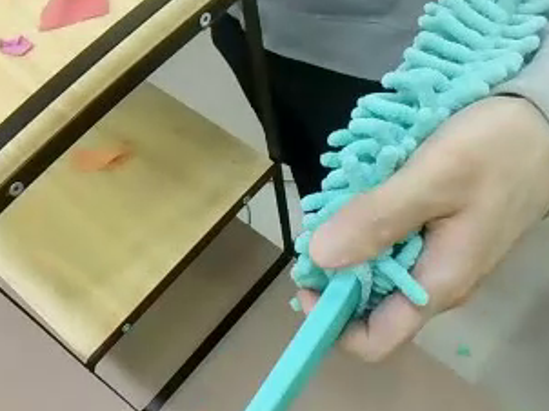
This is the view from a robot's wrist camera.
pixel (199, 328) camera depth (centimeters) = 59.8
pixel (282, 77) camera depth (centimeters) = 82.9
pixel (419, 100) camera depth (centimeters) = 29.0
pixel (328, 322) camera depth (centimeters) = 24.2
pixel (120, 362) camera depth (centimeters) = 58.8
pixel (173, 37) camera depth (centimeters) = 31.9
